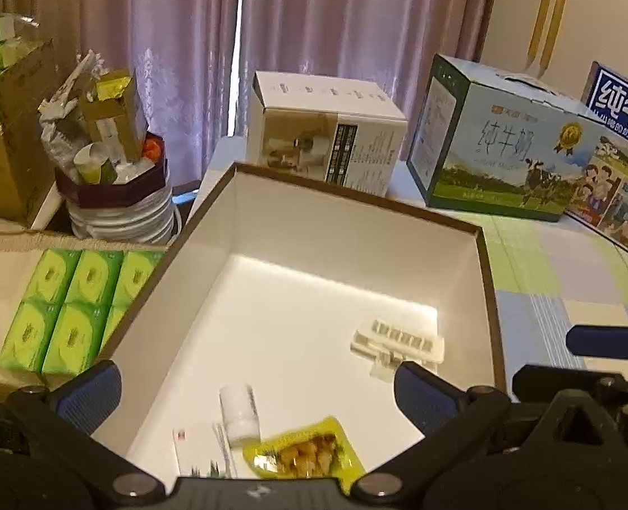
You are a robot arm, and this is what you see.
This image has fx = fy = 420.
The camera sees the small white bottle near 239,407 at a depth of 0.297 m.
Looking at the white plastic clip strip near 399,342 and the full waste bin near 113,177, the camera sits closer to the white plastic clip strip.
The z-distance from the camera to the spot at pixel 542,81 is 0.909 m.
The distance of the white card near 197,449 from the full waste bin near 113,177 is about 0.811 m.
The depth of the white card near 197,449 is 0.263 m.
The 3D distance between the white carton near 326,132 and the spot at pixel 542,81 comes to 0.791 m.
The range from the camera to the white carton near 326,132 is 0.484 m.
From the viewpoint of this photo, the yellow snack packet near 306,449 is 0.292 m away.
